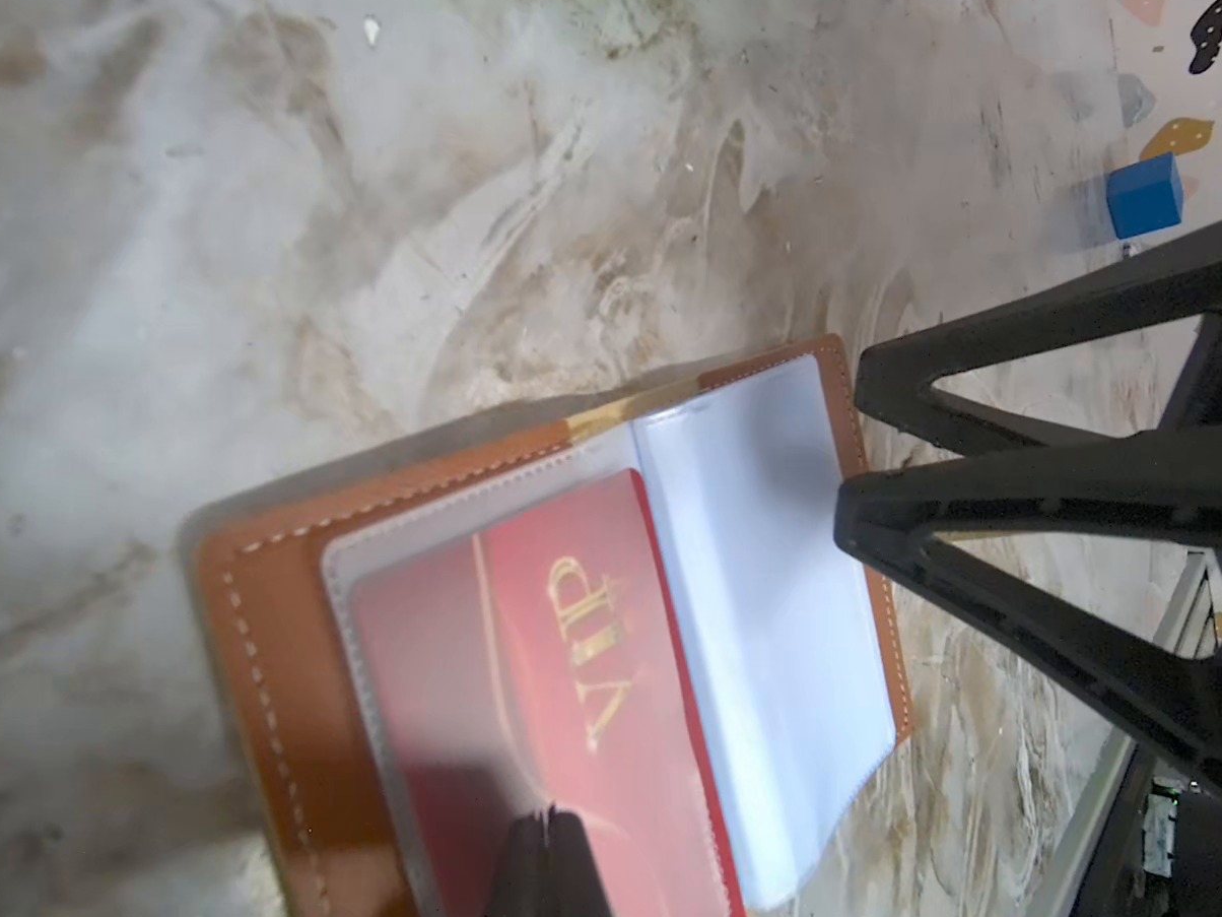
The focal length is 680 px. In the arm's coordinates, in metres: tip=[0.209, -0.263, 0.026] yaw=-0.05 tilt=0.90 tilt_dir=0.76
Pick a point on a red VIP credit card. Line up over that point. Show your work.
Red VIP credit card: pixel (532, 704)
Where the gripper would land: (483, 821)
Error right in the picture ~ 0.002 m
Error up in the picture ~ 0.017 m
Picture right, in the arm's axes = (cos(yaw), sin(yaw)) = (cos(-0.05), sin(-0.05)) = (0.999, -0.050)
Picture up, in the arm's axes = (-sin(yaw), cos(yaw)) = (0.050, 0.999)
Move = error right * picture right + error up * picture up = 0.002 * (0.999, -0.050) + 0.017 * (0.050, 0.999) = (0.003, 0.017) m
Goal = tip + move = (0.209, -0.263) + (0.003, 0.017) = (0.212, -0.246) m
Length of the move = sqrt(0.003**2 + 0.017**2) = 0.017 m
Lined up already (within 0.02 m)? 0.017 < 0.02, so yes
